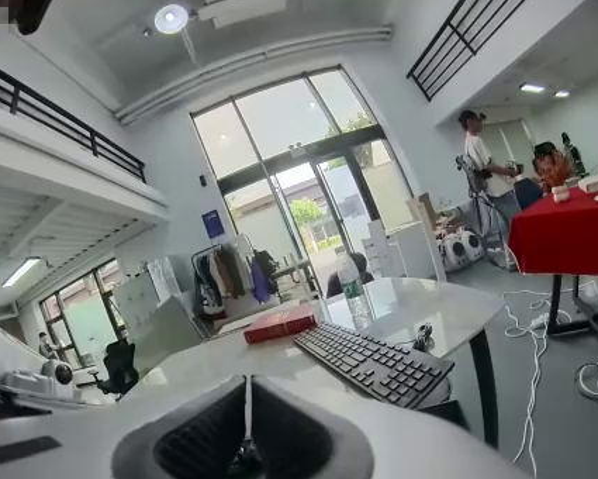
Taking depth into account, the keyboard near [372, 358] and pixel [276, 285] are 2.90 m apart.
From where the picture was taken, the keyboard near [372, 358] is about 0.38 m away.
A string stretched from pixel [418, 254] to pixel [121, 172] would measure 4.02 m.
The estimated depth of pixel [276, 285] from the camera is 3.20 m.
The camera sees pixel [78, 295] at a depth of 2.84 m.
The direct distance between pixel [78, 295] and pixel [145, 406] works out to 4.84 m.
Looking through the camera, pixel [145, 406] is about 0.37 m away.
